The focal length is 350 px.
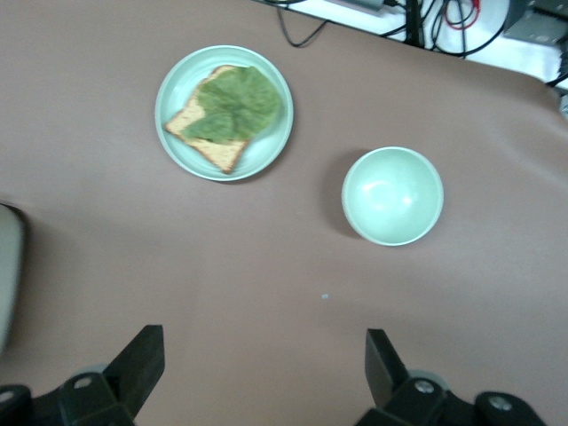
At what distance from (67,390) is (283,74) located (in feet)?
1.67

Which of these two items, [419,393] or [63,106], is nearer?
[419,393]

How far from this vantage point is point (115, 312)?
53.1cm

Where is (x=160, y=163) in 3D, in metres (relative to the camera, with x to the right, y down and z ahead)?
(-0.195, -0.082, 0.529)

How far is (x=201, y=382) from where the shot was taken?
1.739 ft

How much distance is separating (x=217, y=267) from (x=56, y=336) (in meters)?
0.28

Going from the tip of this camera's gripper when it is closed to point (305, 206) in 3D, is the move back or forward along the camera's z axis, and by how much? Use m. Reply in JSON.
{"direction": "forward", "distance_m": 0.362}

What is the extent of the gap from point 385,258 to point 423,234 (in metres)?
0.07

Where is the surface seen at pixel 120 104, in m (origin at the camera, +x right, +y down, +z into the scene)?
(-0.258, -0.174, 0.529)

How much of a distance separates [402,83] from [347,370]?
448 mm

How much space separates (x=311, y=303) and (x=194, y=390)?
0.23 m

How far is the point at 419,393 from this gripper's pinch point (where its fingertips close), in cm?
8.0

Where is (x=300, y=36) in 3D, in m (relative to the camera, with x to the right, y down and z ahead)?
(0.021, -0.277, 0.525)

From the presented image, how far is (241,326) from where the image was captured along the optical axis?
52.9 cm

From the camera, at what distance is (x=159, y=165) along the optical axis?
52.9cm

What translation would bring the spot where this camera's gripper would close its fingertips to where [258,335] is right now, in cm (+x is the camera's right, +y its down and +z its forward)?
(-3.3, 12.0, 36.4)

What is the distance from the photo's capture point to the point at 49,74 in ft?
1.74

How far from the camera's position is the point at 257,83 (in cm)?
50.0

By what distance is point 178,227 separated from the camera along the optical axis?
52.9cm

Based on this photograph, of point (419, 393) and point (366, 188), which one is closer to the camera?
point (419, 393)

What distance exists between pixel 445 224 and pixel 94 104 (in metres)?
0.57

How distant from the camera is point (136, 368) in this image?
12.3 centimetres

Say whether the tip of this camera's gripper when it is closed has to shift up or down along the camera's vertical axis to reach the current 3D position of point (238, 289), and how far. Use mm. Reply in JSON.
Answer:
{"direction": "down", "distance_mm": 50}

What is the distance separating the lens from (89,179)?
1.740ft
